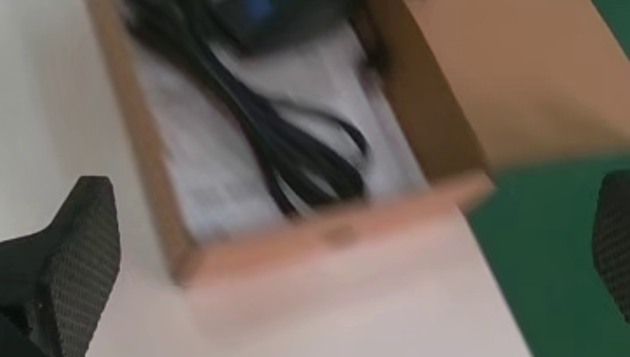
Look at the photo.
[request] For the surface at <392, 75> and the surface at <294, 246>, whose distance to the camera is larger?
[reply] the surface at <392, 75>
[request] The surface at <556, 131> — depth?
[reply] around 17.6 in
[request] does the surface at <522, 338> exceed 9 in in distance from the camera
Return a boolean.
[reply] true
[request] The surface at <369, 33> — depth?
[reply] around 19.4 in
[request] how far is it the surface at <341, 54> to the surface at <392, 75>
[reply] around 1.5 in
